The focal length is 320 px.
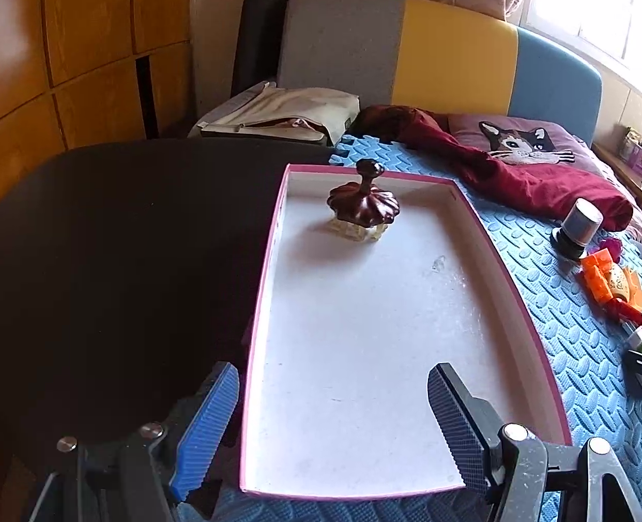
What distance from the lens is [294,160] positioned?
17.24 inches

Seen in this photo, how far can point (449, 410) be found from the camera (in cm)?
8.7

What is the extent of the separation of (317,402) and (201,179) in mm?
337

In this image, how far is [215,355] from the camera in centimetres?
20.8

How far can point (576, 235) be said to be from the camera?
28.8 cm

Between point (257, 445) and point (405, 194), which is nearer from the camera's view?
point (257, 445)

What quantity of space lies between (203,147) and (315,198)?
0.281 metres

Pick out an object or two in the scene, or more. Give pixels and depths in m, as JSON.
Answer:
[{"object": "cat-print pillow", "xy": [520, 147], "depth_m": 0.658}, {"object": "pink-rimmed white tray", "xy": [262, 313], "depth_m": 0.194}, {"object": "black table", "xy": [102, 256], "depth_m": 0.285}]

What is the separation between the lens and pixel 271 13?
84.2cm

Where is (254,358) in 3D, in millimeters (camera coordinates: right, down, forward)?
(-37, 53, 167)

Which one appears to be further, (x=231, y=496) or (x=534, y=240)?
(x=534, y=240)

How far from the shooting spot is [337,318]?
21.8 cm

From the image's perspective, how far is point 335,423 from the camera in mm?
164

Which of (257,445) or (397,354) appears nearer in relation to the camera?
(257,445)

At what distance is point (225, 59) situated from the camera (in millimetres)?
1133

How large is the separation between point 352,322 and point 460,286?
0.336 ft

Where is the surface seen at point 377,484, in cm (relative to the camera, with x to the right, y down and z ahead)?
(3.0, 11.9, 13.7)

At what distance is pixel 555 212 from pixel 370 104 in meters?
0.714
